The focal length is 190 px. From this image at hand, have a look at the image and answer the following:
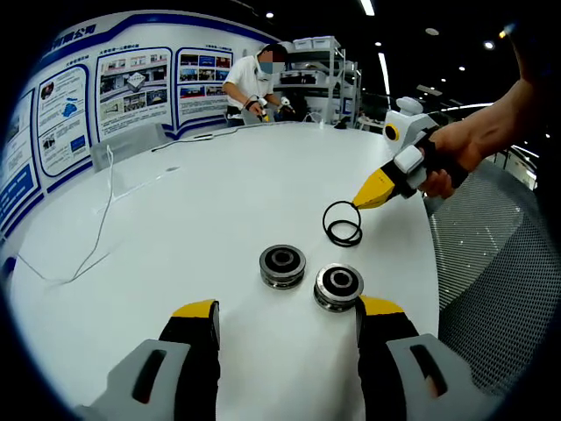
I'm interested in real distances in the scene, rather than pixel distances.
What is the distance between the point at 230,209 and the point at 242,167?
19.8 centimetres

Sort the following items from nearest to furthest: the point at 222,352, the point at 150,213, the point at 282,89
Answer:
1. the point at 222,352
2. the point at 150,213
3. the point at 282,89

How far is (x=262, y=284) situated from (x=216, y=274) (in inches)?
1.87

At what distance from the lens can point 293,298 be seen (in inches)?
5.88

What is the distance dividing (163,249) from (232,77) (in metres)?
1.541

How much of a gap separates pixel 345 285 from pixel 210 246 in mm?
151

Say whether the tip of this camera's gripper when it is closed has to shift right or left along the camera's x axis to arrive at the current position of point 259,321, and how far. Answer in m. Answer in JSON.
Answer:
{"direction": "left", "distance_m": 0.024}

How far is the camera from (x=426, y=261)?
0.178 metres

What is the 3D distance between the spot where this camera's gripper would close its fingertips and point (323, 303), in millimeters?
38

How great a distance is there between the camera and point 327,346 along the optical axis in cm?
11.1

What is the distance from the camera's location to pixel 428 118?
0.563ft

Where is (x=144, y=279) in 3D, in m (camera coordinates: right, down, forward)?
(-0.151, 0.068, 0.148)

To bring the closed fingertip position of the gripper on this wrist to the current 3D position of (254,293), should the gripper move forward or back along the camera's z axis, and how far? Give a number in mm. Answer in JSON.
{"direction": "forward", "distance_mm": 37}

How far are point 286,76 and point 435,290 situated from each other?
2.881 meters

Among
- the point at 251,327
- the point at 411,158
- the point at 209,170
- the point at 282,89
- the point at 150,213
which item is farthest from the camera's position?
the point at 282,89

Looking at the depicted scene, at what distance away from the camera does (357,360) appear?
0.099 meters

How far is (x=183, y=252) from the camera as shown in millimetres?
188

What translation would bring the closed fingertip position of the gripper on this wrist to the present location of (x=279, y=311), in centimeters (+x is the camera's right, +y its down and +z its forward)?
(-0.9, 2.0, 2.3)

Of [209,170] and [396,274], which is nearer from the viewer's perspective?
[396,274]

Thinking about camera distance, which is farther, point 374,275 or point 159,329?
point 374,275

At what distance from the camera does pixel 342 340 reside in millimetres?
114

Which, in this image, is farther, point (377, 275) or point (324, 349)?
point (377, 275)

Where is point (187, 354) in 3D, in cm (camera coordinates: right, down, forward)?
(-4.0, 5.6, 5.1)

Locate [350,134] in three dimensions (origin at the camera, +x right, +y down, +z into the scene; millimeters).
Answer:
(423, -530, 1076)

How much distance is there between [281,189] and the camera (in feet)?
1.082

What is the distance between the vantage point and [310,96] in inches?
100.75

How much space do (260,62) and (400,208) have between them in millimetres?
1679
